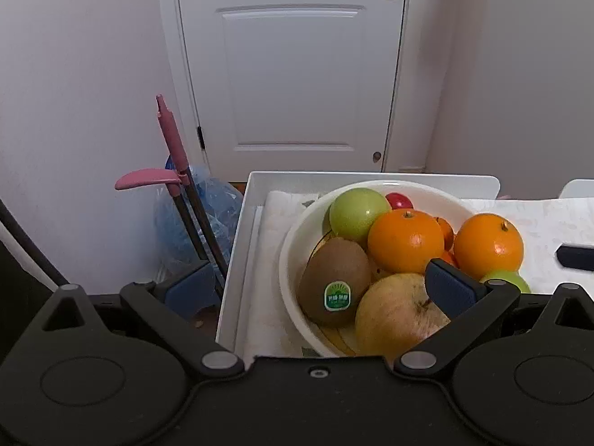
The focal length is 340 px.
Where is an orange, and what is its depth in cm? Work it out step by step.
Location: (405, 239)
Edges: (367, 239), (444, 242)
Size in pixels = sqrt((444 - 367)^2 + (242 - 239)^2) = 77 px
Real size: about 5.7 cm
Distance from the camera = focal length * real size / size in pixels = 340 * 5.7 / 77 = 25.2 cm
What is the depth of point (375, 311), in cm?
19.0
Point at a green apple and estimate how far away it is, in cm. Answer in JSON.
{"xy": [355, 211], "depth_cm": 26.9}
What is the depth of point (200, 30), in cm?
101.7
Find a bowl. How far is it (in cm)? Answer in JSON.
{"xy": [307, 231], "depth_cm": 28.7}
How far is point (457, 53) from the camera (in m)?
1.025
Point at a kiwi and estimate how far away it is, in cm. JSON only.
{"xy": [337, 276], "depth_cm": 22.1}
